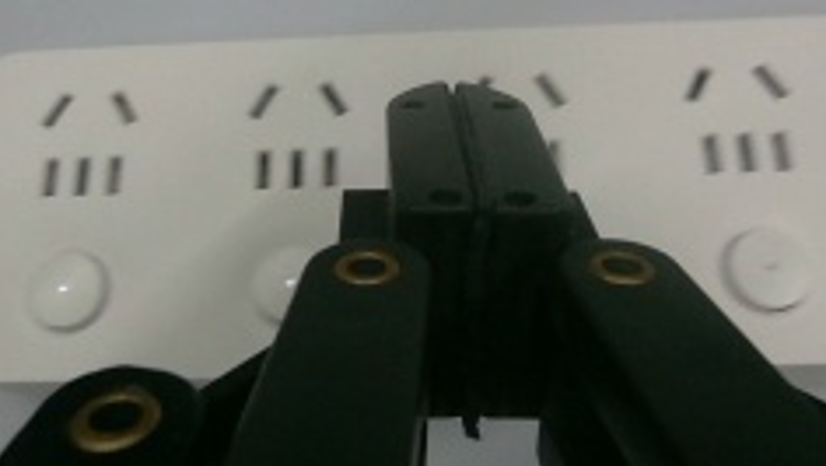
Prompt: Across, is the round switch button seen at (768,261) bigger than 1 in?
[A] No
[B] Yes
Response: [A] No

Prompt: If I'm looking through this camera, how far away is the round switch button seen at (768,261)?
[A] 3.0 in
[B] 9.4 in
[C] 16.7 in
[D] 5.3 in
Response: [D] 5.3 in

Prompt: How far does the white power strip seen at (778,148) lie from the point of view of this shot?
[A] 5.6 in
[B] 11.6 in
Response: [A] 5.6 in

